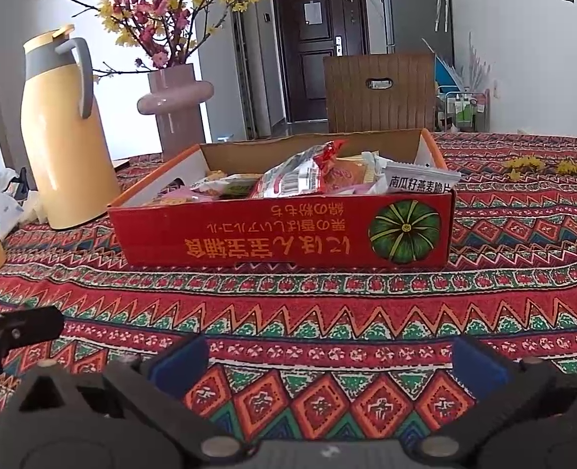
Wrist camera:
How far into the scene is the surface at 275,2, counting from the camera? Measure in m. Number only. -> 4.158
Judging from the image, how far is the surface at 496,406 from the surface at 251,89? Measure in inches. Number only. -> 157.2
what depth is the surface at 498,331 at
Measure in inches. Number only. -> 8.6
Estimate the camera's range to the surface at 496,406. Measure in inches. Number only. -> 2.4
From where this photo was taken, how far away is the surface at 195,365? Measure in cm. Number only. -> 11.7
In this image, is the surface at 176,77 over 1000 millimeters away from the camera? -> Nope.
